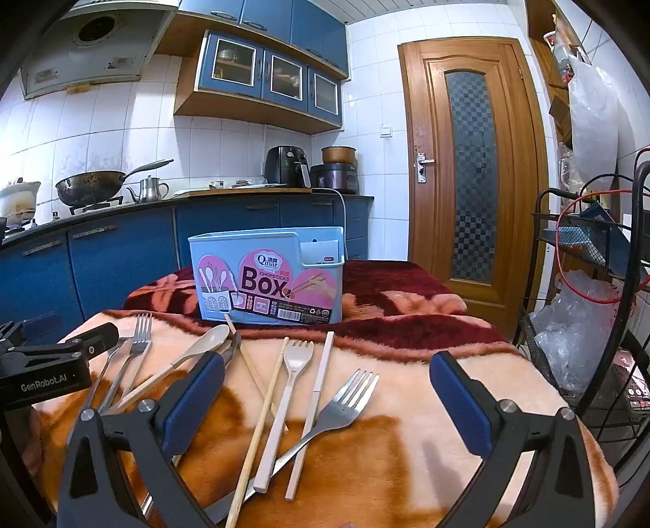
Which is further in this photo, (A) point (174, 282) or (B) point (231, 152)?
(B) point (231, 152)

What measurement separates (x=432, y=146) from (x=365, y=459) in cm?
147.6

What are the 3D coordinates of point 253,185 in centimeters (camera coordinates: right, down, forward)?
(-33.6, -44.9, 106.8)

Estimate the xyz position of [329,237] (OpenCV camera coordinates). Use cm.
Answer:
(0.5, -5.7, 31.6)

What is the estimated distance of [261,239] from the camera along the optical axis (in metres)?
0.259

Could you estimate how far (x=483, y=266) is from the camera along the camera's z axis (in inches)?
47.42

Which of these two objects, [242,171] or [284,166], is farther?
[242,171]

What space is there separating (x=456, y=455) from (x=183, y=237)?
2.827 ft

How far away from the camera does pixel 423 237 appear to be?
4.416 feet

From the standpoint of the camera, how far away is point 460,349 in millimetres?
214

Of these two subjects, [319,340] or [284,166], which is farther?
[284,166]

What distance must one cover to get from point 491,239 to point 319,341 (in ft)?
4.326

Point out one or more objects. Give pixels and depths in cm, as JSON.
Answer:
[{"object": "white chopstick", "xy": [314, 402], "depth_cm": 15.9}, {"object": "white-handled fork", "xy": [281, 415], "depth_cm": 14.1}]

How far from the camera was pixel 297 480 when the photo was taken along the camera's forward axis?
0.099 meters

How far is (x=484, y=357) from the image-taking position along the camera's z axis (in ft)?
0.643

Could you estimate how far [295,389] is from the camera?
178mm

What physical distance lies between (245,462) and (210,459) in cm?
2.4

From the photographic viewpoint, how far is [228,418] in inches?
5.67
